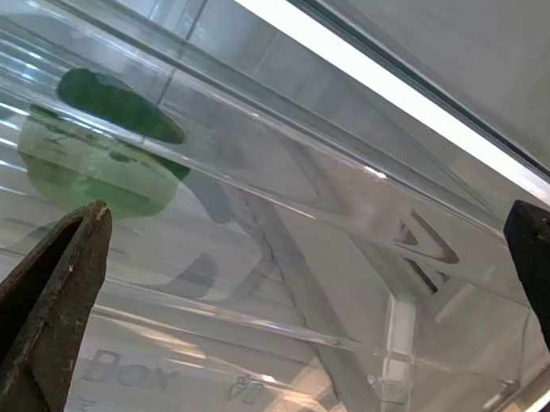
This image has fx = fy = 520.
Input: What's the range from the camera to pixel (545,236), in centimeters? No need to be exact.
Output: 11
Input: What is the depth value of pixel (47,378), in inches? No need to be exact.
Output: 3
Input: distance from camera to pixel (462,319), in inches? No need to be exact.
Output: 11
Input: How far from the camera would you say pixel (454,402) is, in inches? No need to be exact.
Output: 11
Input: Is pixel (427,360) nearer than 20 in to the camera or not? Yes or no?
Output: yes
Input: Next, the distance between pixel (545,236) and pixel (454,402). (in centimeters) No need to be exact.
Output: 22
